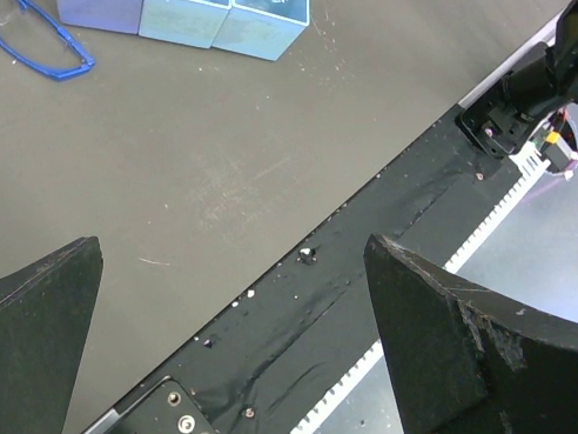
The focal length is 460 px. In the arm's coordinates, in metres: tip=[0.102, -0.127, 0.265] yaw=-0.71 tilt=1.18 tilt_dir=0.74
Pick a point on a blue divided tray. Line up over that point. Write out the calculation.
Blue divided tray: pixel (170, 18)
Going straight down, the gripper lands at: (151, 296)
Gap right in the image: about 0.001 m
Gap up in the image: about 0.241 m
Image right, in the arm's axes = (cos(yaw), sin(yaw)) = (cos(-0.71), sin(-0.71)) = (0.758, -0.652)
Image up, in the arm's axes = (-sin(yaw), cos(yaw)) = (0.652, 0.758)
Move = gap right * image right + gap up * image up = 0.001 * (0.758, -0.652) + 0.241 * (0.652, 0.758) = (0.158, 0.182) m
Goal = tip + move = (0.102, -0.127) + (0.158, 0.182) = (0.260, 0.055) m
Length of the move = sqrt(0.158^2 + 0.182^2) = 0.241 m
Lined up before moving (within 0.02 m)? 0.241 >= 0.02, so no
